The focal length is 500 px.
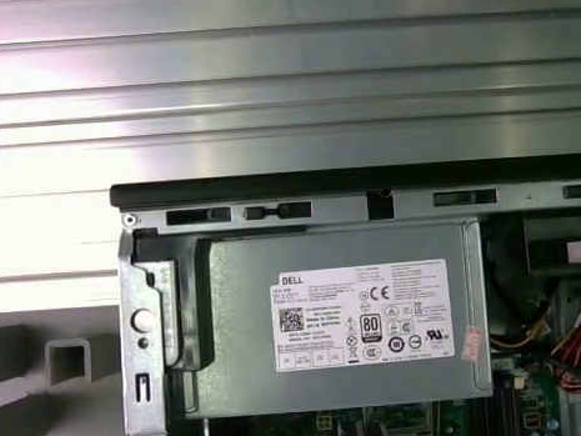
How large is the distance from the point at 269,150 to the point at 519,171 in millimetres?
218

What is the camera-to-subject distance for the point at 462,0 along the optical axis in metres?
0.39

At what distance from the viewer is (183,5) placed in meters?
0.40

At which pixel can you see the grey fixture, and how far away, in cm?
[6, 350], 35.5 cm

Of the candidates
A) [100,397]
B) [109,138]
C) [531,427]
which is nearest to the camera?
[531,427]

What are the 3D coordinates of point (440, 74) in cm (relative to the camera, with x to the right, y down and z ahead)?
(11.7, -11.2, 38.4)

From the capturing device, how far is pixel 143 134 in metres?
0.39

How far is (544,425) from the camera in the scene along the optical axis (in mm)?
327

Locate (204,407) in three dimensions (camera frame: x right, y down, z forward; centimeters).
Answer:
(-3.7, 8.2, 21.0)

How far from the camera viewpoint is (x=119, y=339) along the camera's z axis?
37.1 centimetres

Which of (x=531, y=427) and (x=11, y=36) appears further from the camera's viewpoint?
(x=11, y=36)

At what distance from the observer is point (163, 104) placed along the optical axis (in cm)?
39.6

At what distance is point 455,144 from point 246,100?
0.540 feet

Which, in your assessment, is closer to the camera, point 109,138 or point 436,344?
point 436,344

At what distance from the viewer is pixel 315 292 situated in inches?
8.36

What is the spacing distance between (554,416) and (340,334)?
0.745ft

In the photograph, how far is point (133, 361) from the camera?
0.656ft

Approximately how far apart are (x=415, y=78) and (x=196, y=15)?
0.18 metres
